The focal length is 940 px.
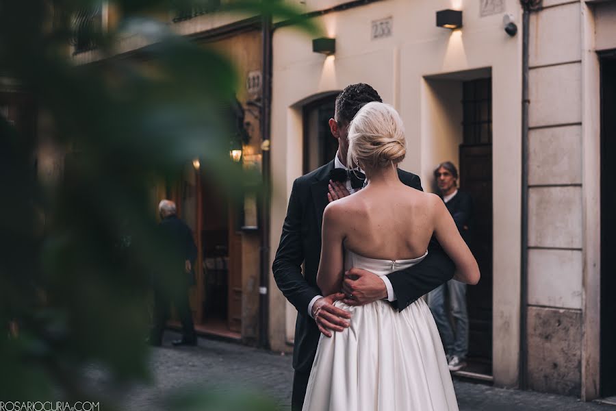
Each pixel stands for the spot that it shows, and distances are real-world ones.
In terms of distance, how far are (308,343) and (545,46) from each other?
5673mm

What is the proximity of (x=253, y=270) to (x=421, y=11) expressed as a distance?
425 cm

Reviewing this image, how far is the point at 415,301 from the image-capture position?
3.58 m

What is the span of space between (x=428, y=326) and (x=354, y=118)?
826 mm

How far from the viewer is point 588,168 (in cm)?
815

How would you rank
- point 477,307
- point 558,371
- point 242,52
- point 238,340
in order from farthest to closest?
point 238,340 → point 477,307 → point 558,371 → point 242,52

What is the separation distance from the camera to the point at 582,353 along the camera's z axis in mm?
8062

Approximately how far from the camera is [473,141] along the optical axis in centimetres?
1000

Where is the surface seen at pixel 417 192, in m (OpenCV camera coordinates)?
(0.39, -0.05, 3.34)

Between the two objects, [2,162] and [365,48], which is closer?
[2,162]

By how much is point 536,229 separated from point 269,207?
323 inches

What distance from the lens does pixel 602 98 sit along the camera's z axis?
824 centimetres

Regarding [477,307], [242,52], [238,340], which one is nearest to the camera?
[242,52]

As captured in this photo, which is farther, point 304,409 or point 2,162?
point 304,409

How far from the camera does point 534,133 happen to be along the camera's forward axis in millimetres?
8625

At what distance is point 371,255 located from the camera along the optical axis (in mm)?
3367

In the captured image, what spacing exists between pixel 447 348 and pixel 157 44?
8989 millimetres

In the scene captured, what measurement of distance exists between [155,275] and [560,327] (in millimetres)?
8102

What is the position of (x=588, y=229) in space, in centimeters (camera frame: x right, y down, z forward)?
(243, 21, 814)

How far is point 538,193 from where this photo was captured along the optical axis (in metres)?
8.59

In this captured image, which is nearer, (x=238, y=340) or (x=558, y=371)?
(x=558, y=371)

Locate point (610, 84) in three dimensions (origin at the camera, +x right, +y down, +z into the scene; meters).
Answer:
(2.67, -1.07, 8.30)

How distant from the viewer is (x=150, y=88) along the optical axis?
60 cm
